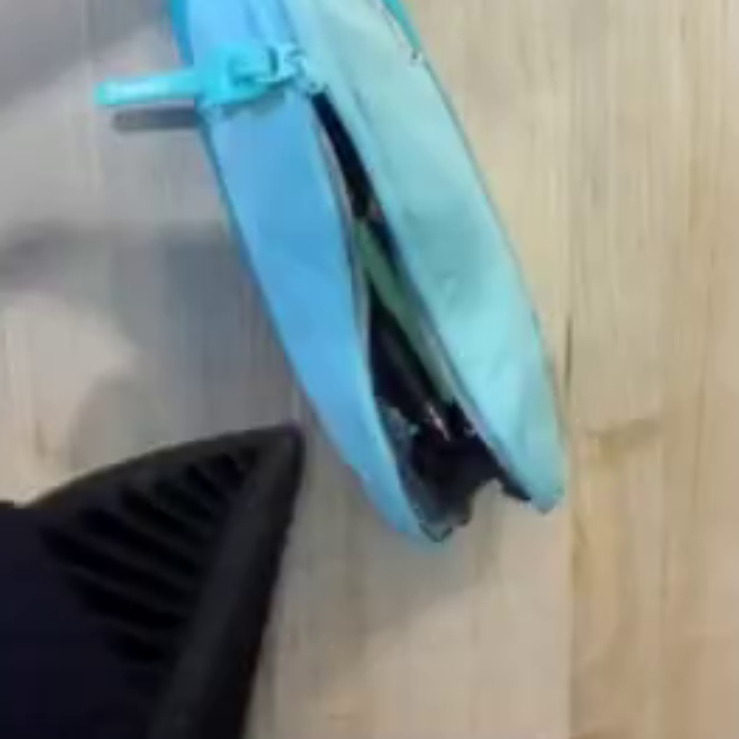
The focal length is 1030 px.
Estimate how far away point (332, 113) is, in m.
0.312
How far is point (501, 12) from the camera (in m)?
0.411
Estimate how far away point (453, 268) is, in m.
0.341
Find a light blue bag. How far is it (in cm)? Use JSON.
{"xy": [361, 217], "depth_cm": 33.1}
